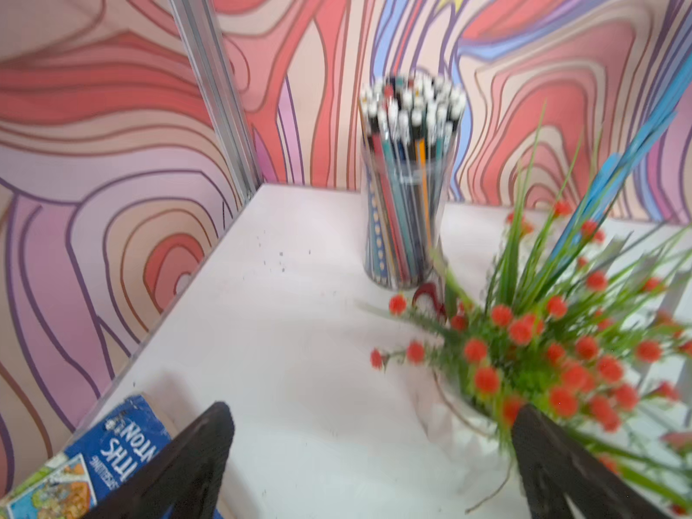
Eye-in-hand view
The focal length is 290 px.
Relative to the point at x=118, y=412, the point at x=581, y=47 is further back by 81 millimetres.
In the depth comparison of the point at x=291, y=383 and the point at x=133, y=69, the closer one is the point at x=291, y=383.
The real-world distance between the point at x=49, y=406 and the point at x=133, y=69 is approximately 309 millimetres.
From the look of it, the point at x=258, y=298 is 336 millimetres from the camera.
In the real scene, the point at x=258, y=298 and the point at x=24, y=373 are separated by 187 millimetres, point to point.
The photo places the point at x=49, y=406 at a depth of 282 millimetres.
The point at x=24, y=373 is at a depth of 261 millimetres.
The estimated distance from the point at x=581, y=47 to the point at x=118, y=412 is 550 millimetres.
